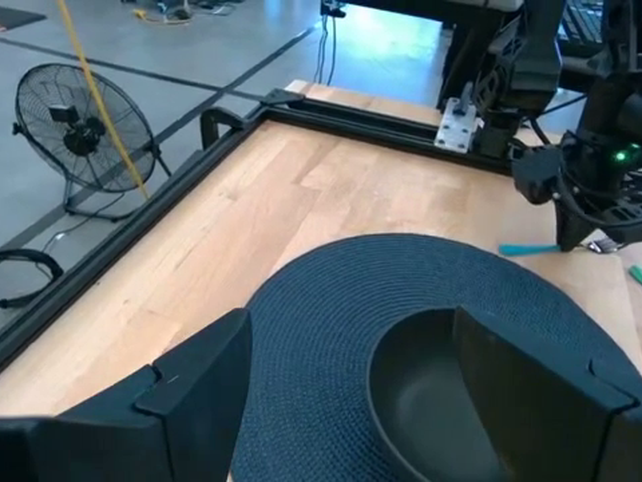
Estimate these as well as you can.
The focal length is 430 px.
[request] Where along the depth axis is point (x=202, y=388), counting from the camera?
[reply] Relative to the camera, point (x=202, y=388) sits at a depth of 0.071 metres.
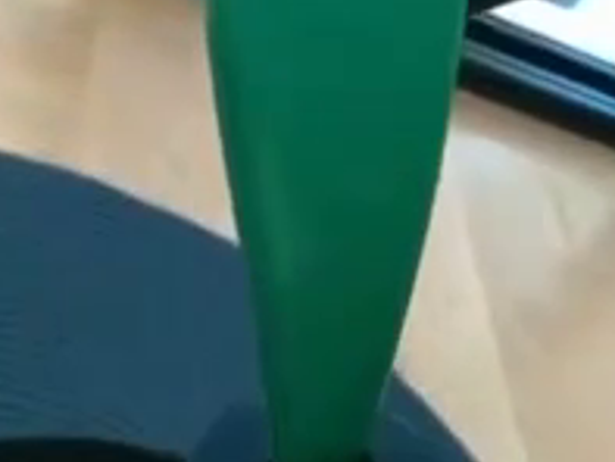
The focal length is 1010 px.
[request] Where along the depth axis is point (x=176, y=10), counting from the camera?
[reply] Relative to the camera, point (x=176, y=10) sits at a depth of 0.505 metres.
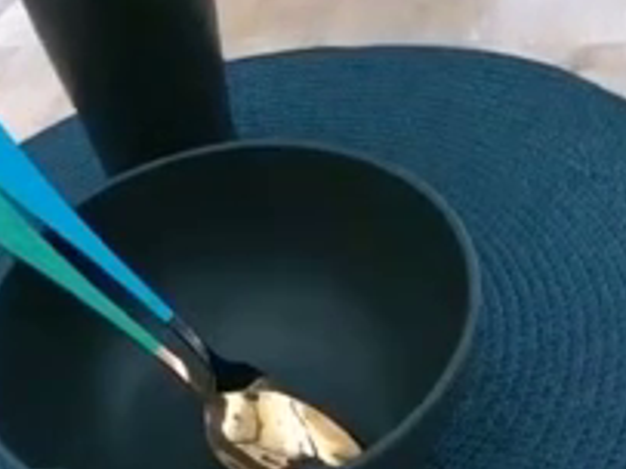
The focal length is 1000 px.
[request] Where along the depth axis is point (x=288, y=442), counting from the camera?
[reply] Relative to the camera, point (x=288, y=442) sits at a depth of 0.306 metres.
